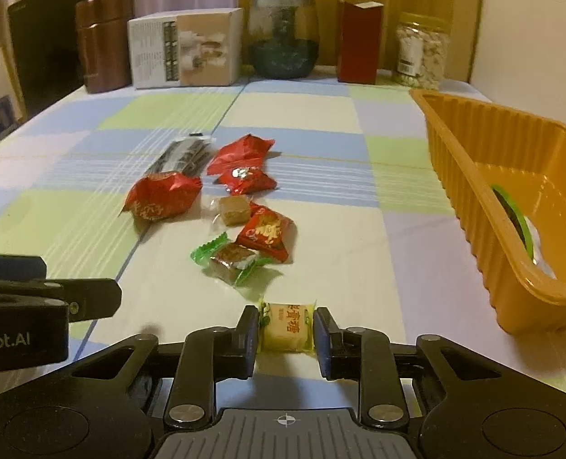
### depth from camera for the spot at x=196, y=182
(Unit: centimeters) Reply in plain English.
The camera sees the spot at x=196, y=182 at a depth of 23.6 cm.

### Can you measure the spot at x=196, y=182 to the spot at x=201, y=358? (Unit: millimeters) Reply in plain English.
As the crow flies, the spot at x=196, y=182 to the spot at x=201, y=358 is 176 mm.

